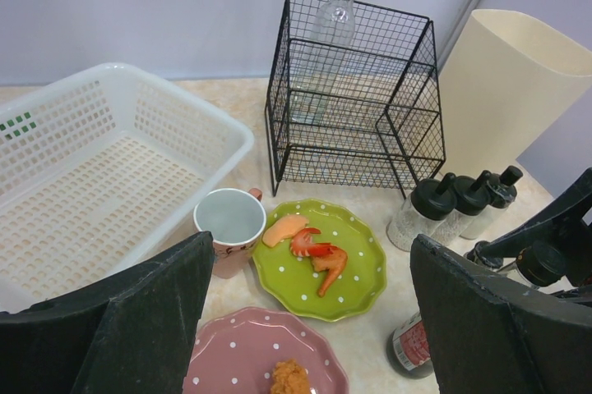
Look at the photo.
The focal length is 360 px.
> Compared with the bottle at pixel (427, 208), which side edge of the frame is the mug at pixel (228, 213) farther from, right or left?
Right.
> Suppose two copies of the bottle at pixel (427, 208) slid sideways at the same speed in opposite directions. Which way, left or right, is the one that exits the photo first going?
Right.
